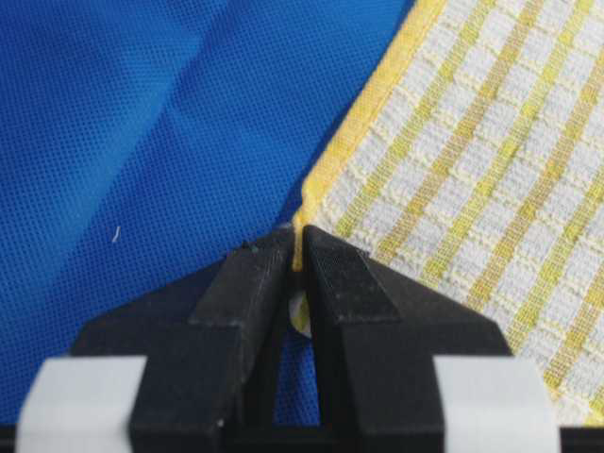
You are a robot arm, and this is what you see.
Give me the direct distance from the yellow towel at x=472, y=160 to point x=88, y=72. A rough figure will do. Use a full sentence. As the crow flies, the yellow towel at x=472, y=160 to point x=88, y=72 is 0.11 m.
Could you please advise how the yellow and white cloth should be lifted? Gently, pinched by its edge
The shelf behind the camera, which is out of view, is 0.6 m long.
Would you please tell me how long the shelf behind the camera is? The shelf behind the camera is 0.6 m long.
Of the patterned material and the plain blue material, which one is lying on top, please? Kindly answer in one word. Patterned
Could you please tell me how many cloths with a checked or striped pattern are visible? Just one
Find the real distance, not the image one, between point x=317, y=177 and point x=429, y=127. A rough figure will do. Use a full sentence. From point x=317, y=177 to point x=429, y=127 it is 0.04 m.
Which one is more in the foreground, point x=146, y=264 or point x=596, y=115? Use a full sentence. Of point x=146, y=264 and point x=596, y=115, the shallower in depth is point x=146, y=264.
